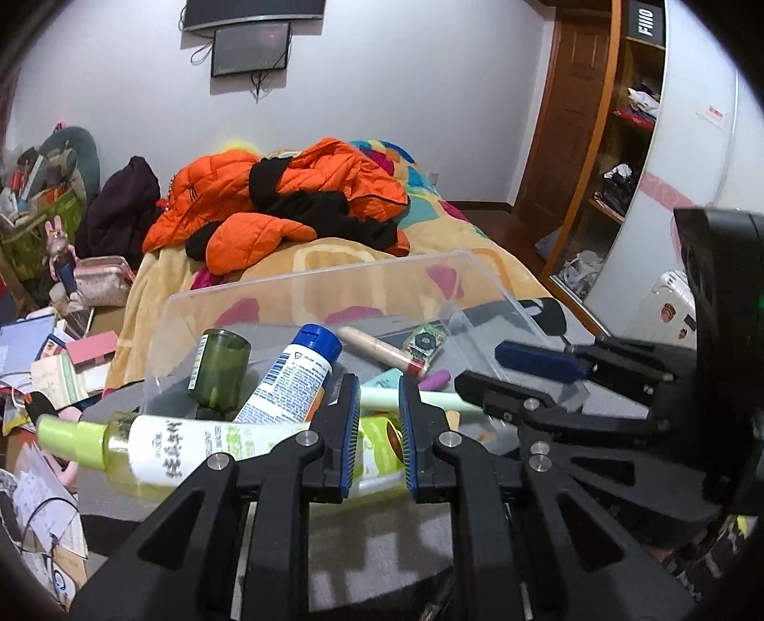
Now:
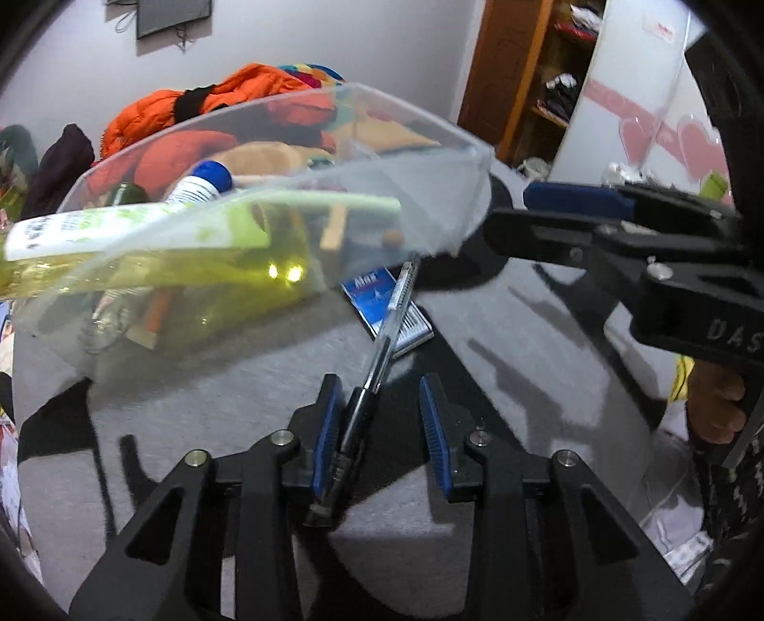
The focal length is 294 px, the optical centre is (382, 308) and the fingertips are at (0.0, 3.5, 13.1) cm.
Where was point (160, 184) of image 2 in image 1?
[253, 314]
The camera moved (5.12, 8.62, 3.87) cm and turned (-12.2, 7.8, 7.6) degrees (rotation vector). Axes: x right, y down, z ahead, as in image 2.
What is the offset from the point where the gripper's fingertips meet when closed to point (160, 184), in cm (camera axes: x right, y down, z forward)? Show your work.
In image 1: (253, 314)
Lens distortion: too large to triangulate
Depth ≈ 17.2 cm
Right of the camera ≈ -18.1 cm
Down from the camera ≈ -10.1 cm
Offset = (right, down, depth) - fingertips = (-18.1, -10.1, 17.2) - (0.0, 3.5, 13.1) = (-18.1, -13.6, 4.1) cm
Would closing now pinch that exact spot? no
